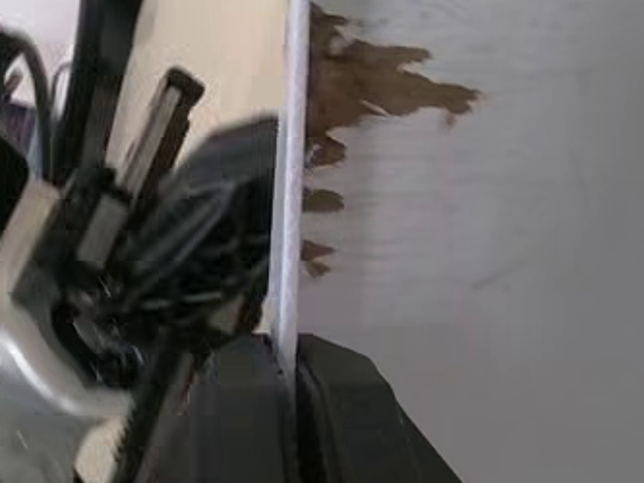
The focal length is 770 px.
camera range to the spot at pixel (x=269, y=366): 8.3 cm.
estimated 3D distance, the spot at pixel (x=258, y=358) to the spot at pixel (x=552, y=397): 5.4 cm.
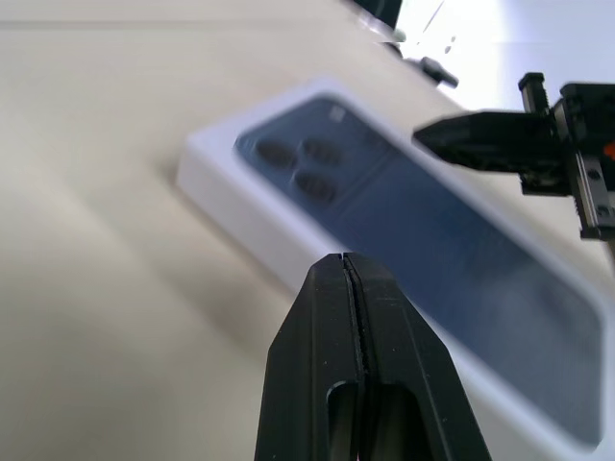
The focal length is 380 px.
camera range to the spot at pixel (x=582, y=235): 17.9 cm.
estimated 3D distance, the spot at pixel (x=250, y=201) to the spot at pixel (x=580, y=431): 12.8 cm.
